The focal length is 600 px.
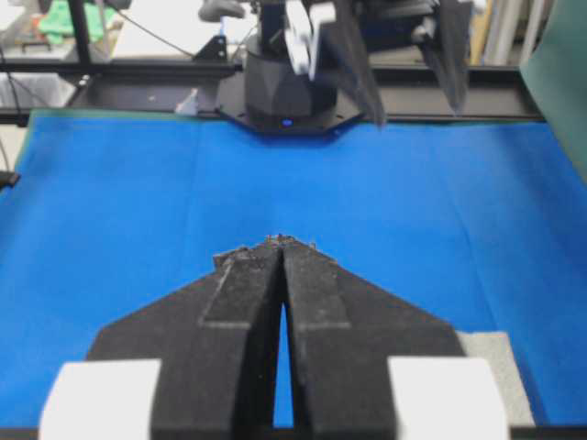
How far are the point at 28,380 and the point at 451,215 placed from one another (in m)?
0.43

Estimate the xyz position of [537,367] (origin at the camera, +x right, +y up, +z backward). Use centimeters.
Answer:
(19.8, -11.1, -47.6)

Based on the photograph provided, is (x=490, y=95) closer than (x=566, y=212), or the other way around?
(x=566, y=212)

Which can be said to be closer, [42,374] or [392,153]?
[42,374]

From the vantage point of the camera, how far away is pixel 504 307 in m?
0.53

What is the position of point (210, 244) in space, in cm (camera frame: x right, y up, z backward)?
(-7.8, -1.5, -58.7)

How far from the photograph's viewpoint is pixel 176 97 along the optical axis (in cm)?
84.1

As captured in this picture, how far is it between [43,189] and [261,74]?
0.29m

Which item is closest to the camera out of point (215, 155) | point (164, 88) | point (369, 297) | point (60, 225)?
point (369, 297)

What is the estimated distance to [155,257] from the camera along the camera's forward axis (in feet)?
1.87

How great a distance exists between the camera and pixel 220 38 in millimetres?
931

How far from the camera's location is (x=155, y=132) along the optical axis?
759mm

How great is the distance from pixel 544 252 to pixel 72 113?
0.61 meters

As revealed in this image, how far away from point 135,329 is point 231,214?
0.54 meters

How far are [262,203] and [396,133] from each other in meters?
0.23

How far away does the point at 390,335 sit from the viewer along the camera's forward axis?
8.1 cm

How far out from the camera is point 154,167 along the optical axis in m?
0.69

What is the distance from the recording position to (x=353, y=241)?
0.60m

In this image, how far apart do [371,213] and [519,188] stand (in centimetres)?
18.5

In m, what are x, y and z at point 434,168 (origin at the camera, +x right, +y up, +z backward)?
(0.172, 0.072, -0.711)

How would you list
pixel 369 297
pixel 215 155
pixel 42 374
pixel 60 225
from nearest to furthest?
pixel 369 297 → pixel 42 374 → pixel 60 225 → pixel 215 155

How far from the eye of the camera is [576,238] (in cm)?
61.0
